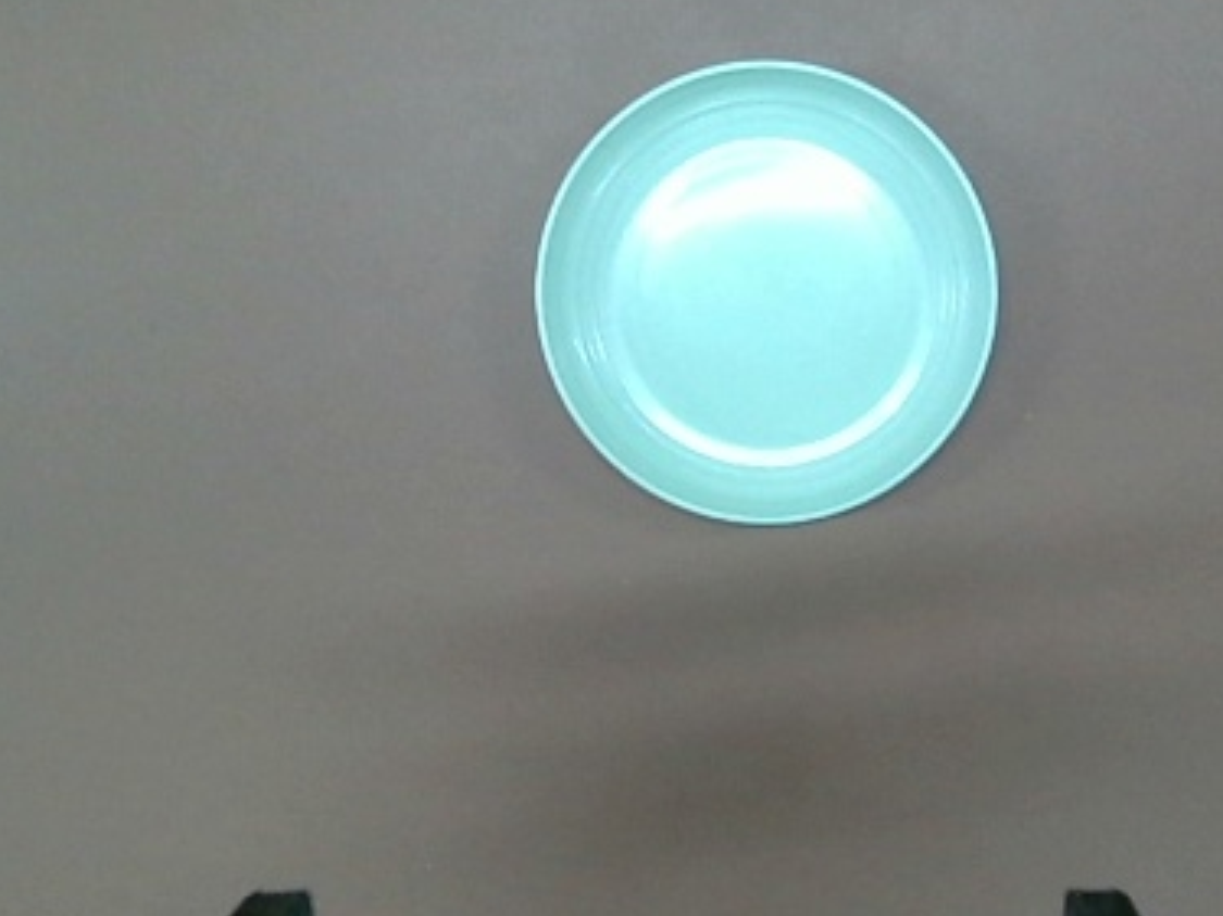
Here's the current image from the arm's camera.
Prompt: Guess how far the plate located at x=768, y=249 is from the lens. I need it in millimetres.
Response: The plate located at x=768, y=249 sits about 556 millimetres away.

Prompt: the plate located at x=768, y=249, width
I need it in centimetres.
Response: 19.7 centimetres, roughly.

